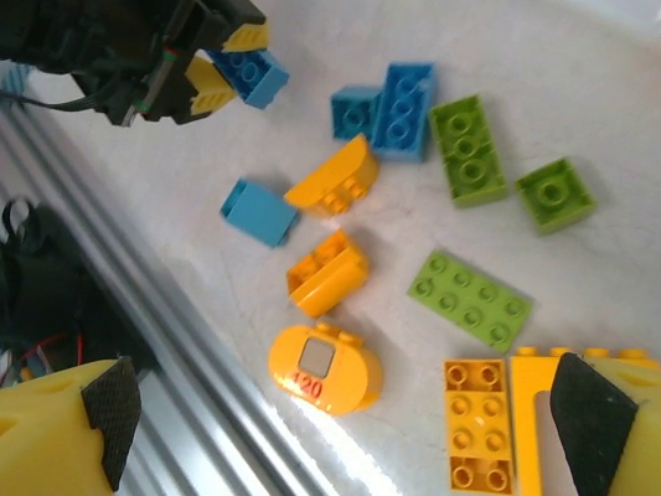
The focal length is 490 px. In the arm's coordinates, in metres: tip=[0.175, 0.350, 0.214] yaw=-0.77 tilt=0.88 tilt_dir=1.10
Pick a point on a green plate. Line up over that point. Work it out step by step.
Green plate: pixel (469, 298)
Where the gripper would land: (461, 384)
Gap right in the picture ≈ 0.008 m
Gap up in the picture ≈ 0.046 m
Picture right, in the arm's axes = (cos(yaw), sin(yaw)) = (cos(-0.77), sin(-0.77)) = (0.718, -0.696)
Picture up, in the arm's axes = (-sin(yaw), cos(yaw)) = (0.696, 0.718)
Move = gap right × picture right + gap up × picture up = 0.008 × (0.718, -0.696) + 0.046 × (0.696, 0.718) = (0.038, 0.027) m
New position = tip + move = (0.175, 0.350) + (0.038, 0.027) = (0.213, 0.377) m
Length of the move = √(0.038² + 0.027²) = 0.047 m
Lined up before moving (within 0.02 m)? 0.047 ≥ 0.02, so no
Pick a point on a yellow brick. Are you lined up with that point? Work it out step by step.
Yellow brick: pixel (481, 423)
Where the gripper would land: (461, 384)
Gap right in the picture ≈ 0.009 m
Gap up in the picture ≈ -0.019 m
Picture right, in the arm's axes = (cos(yaw), sin(yaw)) = (cos(-0.77), sin(-0.77)) = (0.718, -0.696)
Picture up, in the arm's axes = (-sin(yaw), cos(yaw)) = (0.696, 0.718)
Move = gap right × picture right + gap up × picture up = 0.009 × (0.718, -0.696) + (-0.019) × (0.696, 0.718) = (-0.007, -0.020) m
New position = tip + move = (0.175, 0.350) + (-0.007, -0.020) = (0.168, 0.330) m
Length of the move = √((-0.007)² + (-0.020)²) = 0.021 m
Lined up (within 0.02 m)? 0.021 ≥ 0.02, so no
